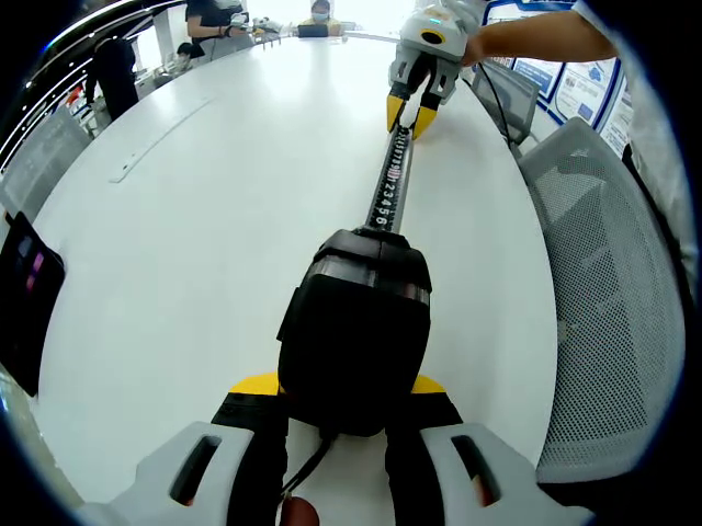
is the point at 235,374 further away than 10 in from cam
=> Nope
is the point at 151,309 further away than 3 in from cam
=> Yep
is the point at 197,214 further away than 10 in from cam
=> Nope
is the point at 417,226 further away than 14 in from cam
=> Nope
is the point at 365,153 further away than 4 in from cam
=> Yep
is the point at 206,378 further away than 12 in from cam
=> Nope
